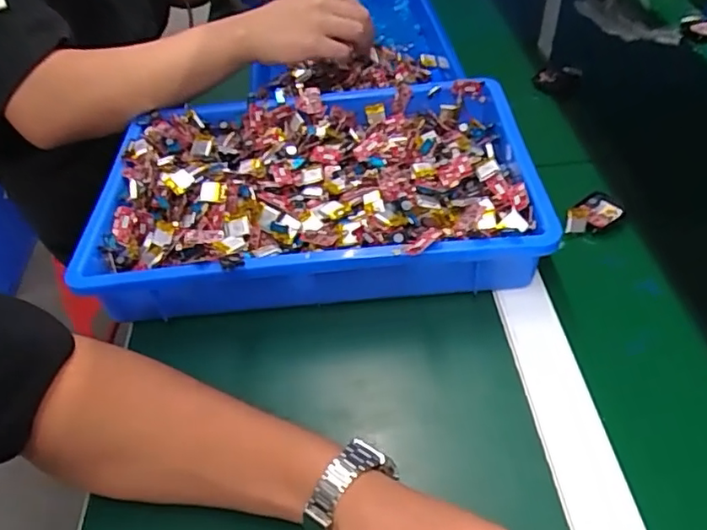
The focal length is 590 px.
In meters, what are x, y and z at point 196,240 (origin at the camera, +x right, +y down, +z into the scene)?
(-0.123, -0.019, 0.459)

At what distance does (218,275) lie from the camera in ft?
1.399

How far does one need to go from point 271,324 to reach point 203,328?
5.5 centimetres

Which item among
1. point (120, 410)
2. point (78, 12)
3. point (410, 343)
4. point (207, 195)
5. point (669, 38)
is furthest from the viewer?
point (669, 38)

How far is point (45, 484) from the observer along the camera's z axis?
534mm

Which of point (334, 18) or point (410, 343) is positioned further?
point (334, 18)

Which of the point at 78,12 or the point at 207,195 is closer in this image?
the point at 207,195

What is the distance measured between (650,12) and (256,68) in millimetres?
721

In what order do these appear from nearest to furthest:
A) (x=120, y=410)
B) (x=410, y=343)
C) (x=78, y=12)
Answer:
(x=120, y=410) < (x=410, y=343) < (x=78, y=12)

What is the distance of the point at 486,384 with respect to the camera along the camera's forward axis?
407mm

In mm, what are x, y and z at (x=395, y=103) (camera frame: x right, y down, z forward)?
(41, -159, 577)

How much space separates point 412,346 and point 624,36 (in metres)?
0.910

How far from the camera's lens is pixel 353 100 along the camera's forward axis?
0.581 m

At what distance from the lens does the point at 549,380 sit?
0.477 metres

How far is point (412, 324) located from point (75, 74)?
408mm

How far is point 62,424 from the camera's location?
356mm

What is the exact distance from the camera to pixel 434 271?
43.6 cm

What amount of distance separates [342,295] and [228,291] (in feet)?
0.290

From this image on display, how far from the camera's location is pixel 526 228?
44.3 cm

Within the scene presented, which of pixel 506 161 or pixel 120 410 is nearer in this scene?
pixel 120 410

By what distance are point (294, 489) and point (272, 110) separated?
38.6 cm

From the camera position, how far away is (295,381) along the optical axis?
0.436 meters

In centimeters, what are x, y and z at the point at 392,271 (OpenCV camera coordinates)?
(2.9, 0.5, 43.7)
